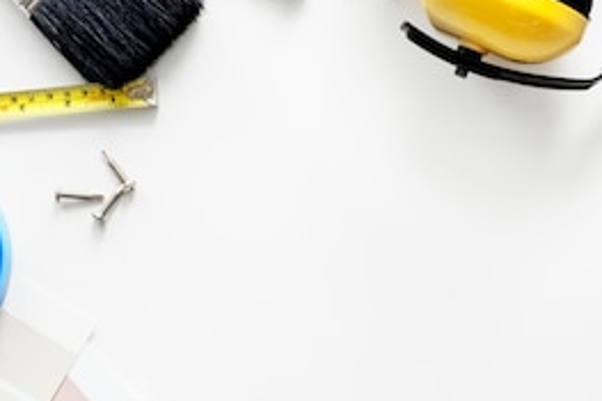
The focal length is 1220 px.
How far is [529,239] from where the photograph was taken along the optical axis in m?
0.90

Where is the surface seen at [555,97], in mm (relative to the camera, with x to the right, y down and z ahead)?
(191, -78, 910)

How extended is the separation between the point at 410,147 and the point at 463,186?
5 centimetres

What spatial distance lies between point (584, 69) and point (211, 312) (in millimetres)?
336

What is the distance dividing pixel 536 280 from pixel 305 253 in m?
0.17

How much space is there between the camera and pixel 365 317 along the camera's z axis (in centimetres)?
91

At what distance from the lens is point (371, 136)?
3.03 feet

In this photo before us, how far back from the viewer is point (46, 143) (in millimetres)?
956

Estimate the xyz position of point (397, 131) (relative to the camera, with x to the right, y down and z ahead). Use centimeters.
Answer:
(7, -5, 92)

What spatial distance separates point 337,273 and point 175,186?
0.14 metres

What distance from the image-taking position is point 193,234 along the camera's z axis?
3.07 feet

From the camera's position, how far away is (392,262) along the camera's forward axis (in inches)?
35.9

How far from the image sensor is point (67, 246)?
0.95 m

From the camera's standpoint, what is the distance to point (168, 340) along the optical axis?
0.93 metres

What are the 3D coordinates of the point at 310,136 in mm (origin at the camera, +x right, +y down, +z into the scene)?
(7, -48, 928)

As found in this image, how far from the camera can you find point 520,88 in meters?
0.92

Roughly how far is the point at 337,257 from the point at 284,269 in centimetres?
4

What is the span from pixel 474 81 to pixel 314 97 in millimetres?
122
